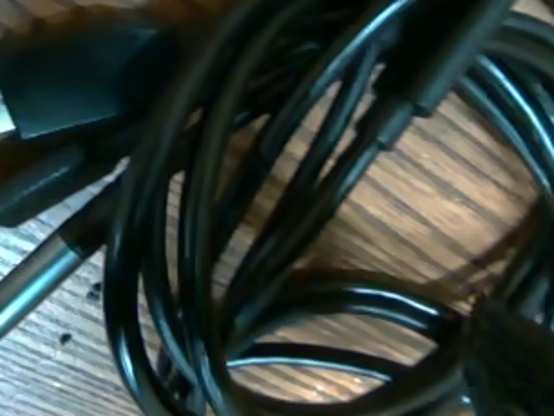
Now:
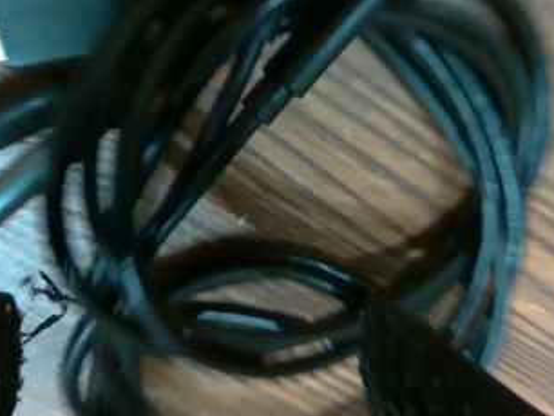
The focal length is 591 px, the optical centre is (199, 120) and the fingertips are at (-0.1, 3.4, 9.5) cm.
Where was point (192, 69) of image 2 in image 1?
[290, 98]
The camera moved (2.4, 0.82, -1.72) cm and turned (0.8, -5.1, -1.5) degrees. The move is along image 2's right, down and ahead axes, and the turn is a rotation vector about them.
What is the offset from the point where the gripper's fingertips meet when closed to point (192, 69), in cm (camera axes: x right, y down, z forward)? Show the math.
Same point in image 1: (290, 98)
Lens distortion: small
With the camera's turn undone = (290, 98) rotated by (-0.8, 5.1, 1.5) degrees = (345, 109)
Parallax in x = 345 - 192 = 153 px
Pixels from centre = 345 - 199 = 146 px
Depth = (focal length × move right - pixels from centre × move ahead) / parallax = (591 × 2.4 - 146 × (-1.72)) / 153 = (1418.4 - (-251.12)) / 153 = 1669.52 / 153 = 10.9 cm
Right of the camera = (x - centre x) × depth / focal length = (192 - 199) × 10.9 / 591 = -0.1 cm
Down from the camera = (y - centre y) × depth / focal length = (69 - 120) × 10.9 / 591 = -0.9 cm
From the fingertips = (right, down, depth) - fingertips = (-0.1, -0.9, 10.9) - (-0.1, 3.4, 9.5) = (0.0, -4.3, 1.4) cm
Between the fingers? no
